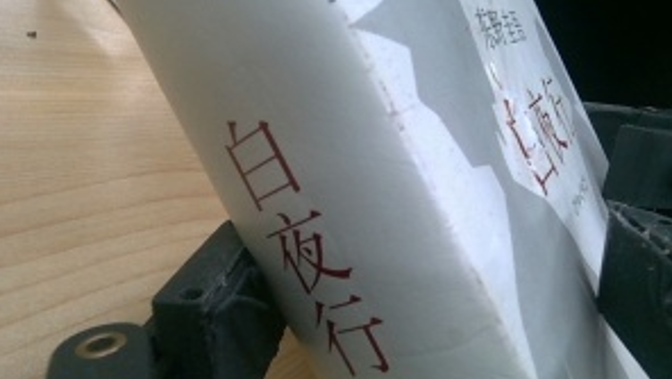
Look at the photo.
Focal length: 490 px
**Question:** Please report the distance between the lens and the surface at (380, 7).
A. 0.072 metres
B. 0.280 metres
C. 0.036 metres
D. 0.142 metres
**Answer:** A. 0.072 metres

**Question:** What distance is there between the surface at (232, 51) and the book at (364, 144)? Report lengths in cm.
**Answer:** 2.2 centimetres.

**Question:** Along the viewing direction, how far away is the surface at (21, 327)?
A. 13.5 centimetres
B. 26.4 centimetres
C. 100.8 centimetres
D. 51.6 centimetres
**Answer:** A. 13.5 centimetres

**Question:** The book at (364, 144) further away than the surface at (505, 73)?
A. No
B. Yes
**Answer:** A. No

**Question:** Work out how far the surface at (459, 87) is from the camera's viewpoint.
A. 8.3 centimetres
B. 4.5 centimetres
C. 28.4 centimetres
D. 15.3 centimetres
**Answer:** A. 8.3 centimetres

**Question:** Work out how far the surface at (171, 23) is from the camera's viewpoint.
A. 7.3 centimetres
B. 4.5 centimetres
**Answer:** A. 7.3 centimetres

